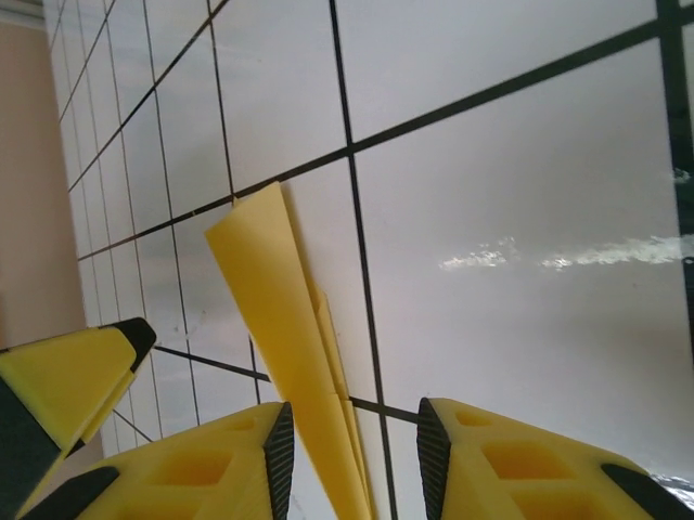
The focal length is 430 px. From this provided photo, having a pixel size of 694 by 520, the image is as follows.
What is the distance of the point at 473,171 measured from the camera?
0.408ft

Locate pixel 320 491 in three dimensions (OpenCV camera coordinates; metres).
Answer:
(-0.012, 0.106, 0.200)

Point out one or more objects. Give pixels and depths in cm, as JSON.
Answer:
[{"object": "plane", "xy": [277, 303], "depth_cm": 20.1}]

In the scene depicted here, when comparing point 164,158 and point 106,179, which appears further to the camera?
point 106,179

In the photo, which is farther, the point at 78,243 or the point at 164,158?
the point at 78,243

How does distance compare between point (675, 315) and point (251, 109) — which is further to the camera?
point (251, 109)

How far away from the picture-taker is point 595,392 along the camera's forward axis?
0.106 metres

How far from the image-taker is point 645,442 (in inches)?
3.87

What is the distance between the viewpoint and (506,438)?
0.231 feet

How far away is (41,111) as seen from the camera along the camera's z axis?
636 mm

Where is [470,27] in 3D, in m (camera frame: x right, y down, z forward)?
(0.035, -0.067, 0.120)

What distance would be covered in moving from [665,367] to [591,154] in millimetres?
51

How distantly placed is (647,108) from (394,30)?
0.082 meters

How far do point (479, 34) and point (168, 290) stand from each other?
29.2cm

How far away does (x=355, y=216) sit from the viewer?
0.165 meters

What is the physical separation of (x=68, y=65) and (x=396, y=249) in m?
0.578

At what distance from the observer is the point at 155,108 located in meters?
0.314

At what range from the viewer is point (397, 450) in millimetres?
161
